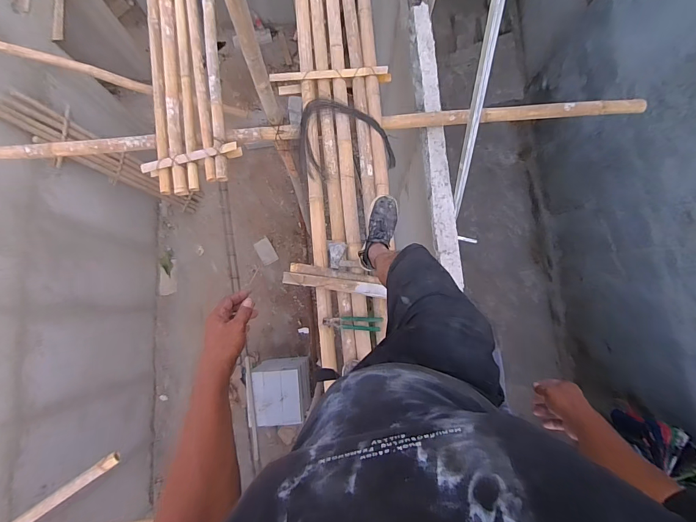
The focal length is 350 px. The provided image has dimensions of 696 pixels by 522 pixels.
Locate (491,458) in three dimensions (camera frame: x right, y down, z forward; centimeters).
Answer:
(10.1, 13.8, 24.7)

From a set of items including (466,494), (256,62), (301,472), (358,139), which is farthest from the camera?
(358,139)

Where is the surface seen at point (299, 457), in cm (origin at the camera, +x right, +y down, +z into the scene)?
(-4.1, 16.5, 29.5)

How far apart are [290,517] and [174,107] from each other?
1.77 metres

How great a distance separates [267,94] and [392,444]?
143.3cm

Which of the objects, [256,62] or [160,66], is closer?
[256,62]

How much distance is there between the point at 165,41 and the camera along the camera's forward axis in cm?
161.7

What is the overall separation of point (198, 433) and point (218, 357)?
0.11 meters

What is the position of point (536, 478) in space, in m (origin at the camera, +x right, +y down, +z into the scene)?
(0.120, 0.139, 0.226)

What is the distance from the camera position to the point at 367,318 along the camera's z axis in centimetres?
148.3

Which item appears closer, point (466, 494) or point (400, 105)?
point (466, 494)

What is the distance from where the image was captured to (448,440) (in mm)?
273

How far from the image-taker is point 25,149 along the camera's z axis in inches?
62.92

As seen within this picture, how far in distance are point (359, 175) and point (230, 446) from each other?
1275mm

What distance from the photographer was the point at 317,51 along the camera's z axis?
5.328 feet

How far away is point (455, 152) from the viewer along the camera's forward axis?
5.340 feet

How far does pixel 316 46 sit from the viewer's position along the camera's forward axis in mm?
1628

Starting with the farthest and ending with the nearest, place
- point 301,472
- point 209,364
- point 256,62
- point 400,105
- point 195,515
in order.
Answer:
point 400,105 > point 256,62 > point 209,364 > point 195,515 > point 301,472

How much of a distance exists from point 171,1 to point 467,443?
2.16 metres

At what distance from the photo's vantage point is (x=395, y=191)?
2.53 m

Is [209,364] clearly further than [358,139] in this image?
No

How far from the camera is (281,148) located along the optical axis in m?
1.80

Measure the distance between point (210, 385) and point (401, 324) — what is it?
40.0cm
